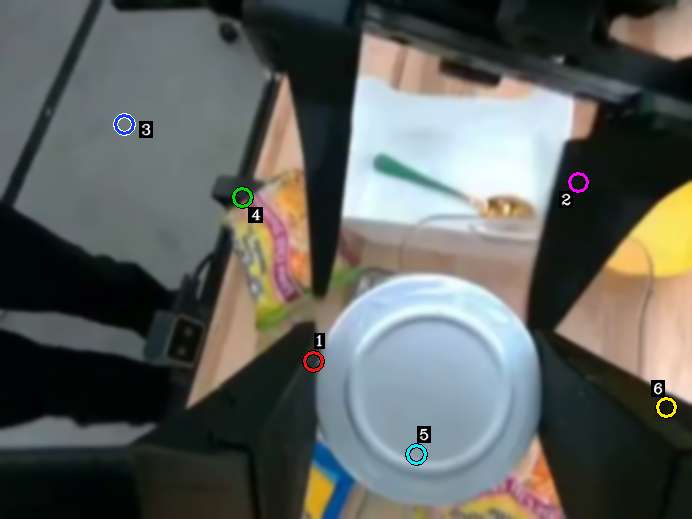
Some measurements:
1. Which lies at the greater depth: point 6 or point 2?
point 2
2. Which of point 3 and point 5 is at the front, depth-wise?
point 5
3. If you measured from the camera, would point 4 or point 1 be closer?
point 1
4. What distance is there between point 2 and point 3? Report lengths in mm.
1957mm
